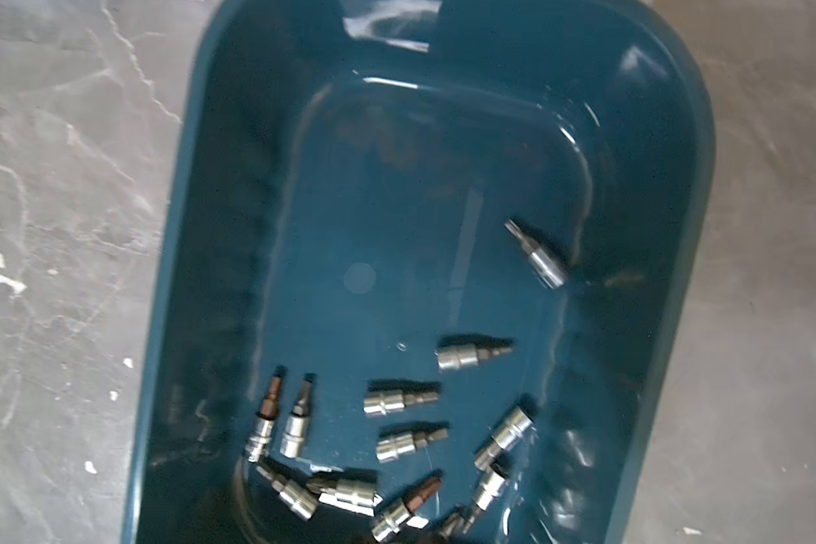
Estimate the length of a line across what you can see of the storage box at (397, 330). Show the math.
Physical span ≈ 17.1 cm
Edge pixels: (155, 291), (664, 374)
Span in the image = √((664 - 155)² + (374 - 291)²) = 516 px
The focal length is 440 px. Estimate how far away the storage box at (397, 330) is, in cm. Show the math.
Distance from the camera = focal length × physical span / span in the image = 440 × 17.1 / 516 = 14.6 cm
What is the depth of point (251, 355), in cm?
21.3
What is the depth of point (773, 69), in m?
0.19
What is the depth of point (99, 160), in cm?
21.4
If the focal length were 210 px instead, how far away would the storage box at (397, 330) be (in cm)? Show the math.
Distance from the camera = focal length × physical span / span in the image = 210 × 17.1 / 516 = 7.0 cm
